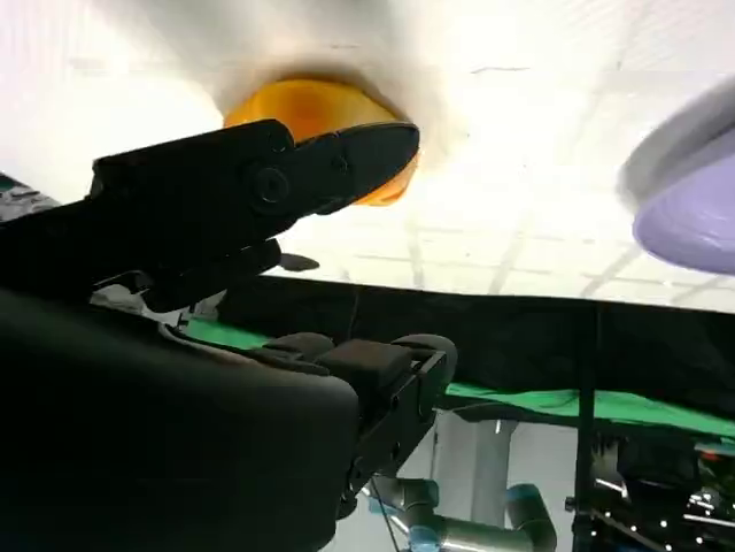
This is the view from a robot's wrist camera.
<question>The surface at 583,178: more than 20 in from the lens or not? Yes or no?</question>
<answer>no</answer>
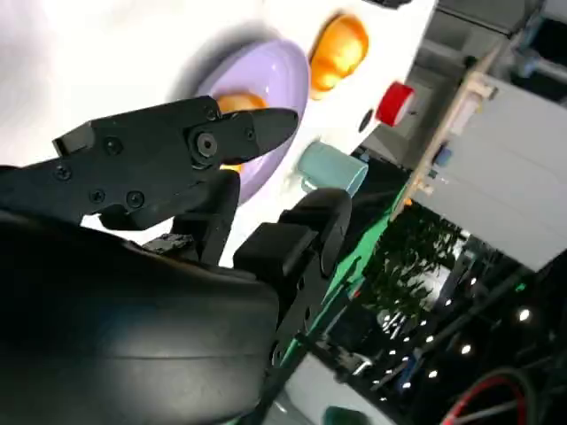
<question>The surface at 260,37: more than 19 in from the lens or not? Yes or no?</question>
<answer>no</answer>
